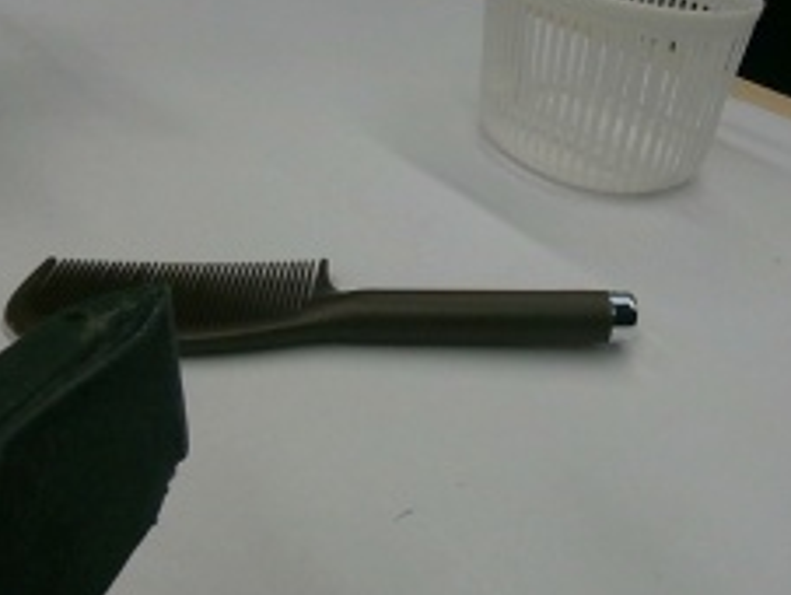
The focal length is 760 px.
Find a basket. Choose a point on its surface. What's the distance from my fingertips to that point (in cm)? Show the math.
Where the fingertips would meet: pixel (545, 309), depth: about 11.2 cm
Basket: pixel (617, 29), depth: about 32.1 cm
Forward = object depth - fingertip depth = 32.1 - 11.2 = 20.9 cm
Right of the fingertips: about 4.7 cm
Down from the fingertips: about -10.6 cm
Total distance = sqrt(forward^2 + right^2 + down^2) = sqrt(20.9^2 + 4.7^2 + (-10.6)^2) = 23.9 cm
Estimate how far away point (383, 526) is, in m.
0.207
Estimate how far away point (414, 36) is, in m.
0.534
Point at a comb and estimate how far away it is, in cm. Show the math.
Position in the image: (246, 306)
Edge pixels: (8, 306), (635, 306)
Apparent span = 635 - 8 = 627 px
True span: about 21.7 cm
Depth = focal length * true span / apparent span = 760 * 21.7 / 627 = 26.3 cm
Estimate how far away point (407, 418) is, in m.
0.241
